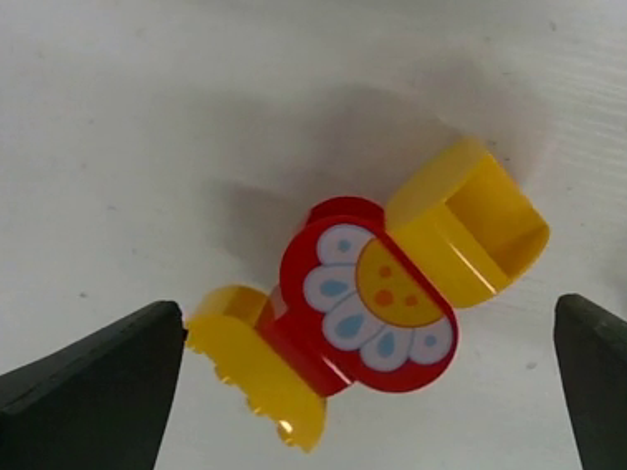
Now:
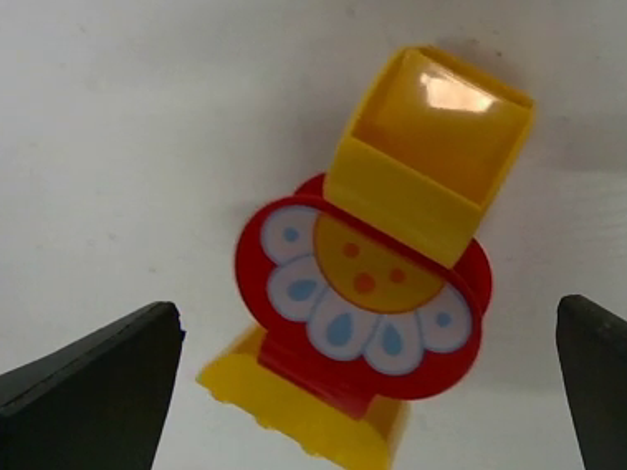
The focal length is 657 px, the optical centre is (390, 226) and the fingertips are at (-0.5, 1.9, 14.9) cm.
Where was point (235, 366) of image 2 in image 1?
[225, 327]
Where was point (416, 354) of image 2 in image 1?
[400, 360]
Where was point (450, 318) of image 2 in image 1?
[436, 341]
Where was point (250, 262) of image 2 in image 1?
[300, 255]
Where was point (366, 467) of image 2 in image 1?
[301, 430]
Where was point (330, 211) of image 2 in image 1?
[383, 239]
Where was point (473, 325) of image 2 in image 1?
[449, 351]
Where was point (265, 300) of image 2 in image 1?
[299, 288]
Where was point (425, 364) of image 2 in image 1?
[404, 369]
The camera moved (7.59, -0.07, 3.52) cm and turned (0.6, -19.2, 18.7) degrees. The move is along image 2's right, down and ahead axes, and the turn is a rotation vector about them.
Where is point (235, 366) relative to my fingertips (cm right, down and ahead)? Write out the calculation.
In image 1: (225, 327)
Lens distortion: small
With the camera's turn undone = (225, 327) rotated by (-0.6, 19.2, -18.7) degrees = (486, 343)
Shift in x = 486 - 235 = 251 px
Pixels from centre = 486 - 390 = 96 px
Depth = (focal length × move right - pixels from centre × move ahead) / shift = (657 × 7.59 - 96 × 3.52) / 251 = (4986.63 - 337.92) / 251 = 4648.71 / 251 = 18.5 cm
Right of the camera = (x - centre x) × depth / focal length = (235 - 390) × 18.5 / 657 = -4.4 cm
Down from the camera = (y - centre y) × depth / focal length = (366 - 226) × 18.5 / 657 = 3.9 cm
Offset = (right, down, depth) - fingertips = (-4.4, 3.9, 18.5) - (-0.5, 1.9, 14.9) = (-3.9, 2.0, 3.6) cm
Between the fingers? no
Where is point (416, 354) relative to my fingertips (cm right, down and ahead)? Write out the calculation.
In image 1: (400, 360)
Lens distortion: small
With the camera's turn undone = (400, 360) rotated by (-0.6, 19.2, -18.7) degrees = (675, 329)
Shift in x = 675 - 416 = 259 px
Pixels from centre = 675 - 390 = 285 px
Depth = (focal length × move right - pixels from centre × move ahead) / shift = (657 × 7.59 - 285 × 3.52) / 259 = (4986.63 - 1003.2) / 259 = 3983.43 / 259 = 15.4 cm
Right of the camera = (x - centre x) × depth / focal length = (416 - 390) × 15.4 / 657 = 0.6 cm
Down from the camera = (y - centre y) × depth / focal length = (354 - 226) × 15.4 / 657 = 3.0 cm
Offset = (right, down, depth) - fingertips = (0.6, 3.0, 15.4) - (-0.5, 1.9, 14.9) = (1.1, 1.1, 0.5) cm
Between the fingers? maybe
